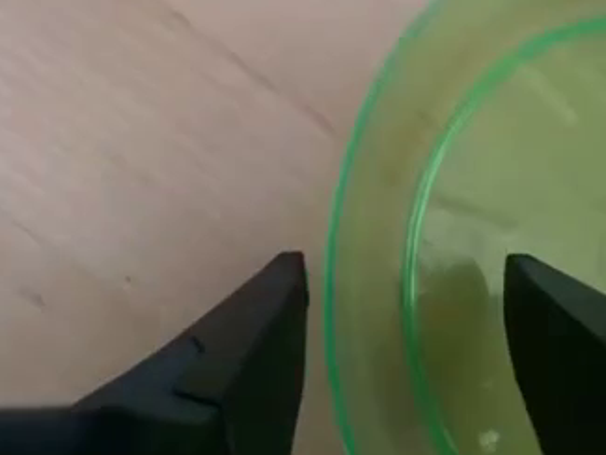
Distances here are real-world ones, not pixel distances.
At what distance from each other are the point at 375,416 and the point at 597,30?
3.44 inches

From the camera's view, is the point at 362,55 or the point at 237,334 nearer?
the point at 237,334

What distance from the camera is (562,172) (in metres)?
0.116

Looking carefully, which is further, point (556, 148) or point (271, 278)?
point (556, 148)

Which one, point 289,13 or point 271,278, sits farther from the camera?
point 289,13

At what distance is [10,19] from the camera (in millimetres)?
110

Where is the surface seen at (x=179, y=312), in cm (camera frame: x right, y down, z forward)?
(-2.1, 1.5, 10.9)

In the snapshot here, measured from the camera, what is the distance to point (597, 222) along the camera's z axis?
11.5 cm

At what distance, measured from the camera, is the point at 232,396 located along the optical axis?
0.218 ft

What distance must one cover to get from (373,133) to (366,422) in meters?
0.051

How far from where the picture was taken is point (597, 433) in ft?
0.244

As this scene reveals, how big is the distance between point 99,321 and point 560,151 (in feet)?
0.298

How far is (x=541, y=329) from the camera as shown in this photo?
0.088m

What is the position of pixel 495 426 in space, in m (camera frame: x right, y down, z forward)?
(0.035, 0.036, 0.110)

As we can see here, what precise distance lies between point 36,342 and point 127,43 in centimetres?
5.5

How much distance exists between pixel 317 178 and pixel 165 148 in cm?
2.8

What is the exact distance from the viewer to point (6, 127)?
0.108 m

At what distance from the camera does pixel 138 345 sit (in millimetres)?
107

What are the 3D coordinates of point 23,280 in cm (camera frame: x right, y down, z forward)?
(-4.7, 0.9, 10.6)

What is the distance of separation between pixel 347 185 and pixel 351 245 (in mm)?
11

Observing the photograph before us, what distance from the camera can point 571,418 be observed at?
0.265ft
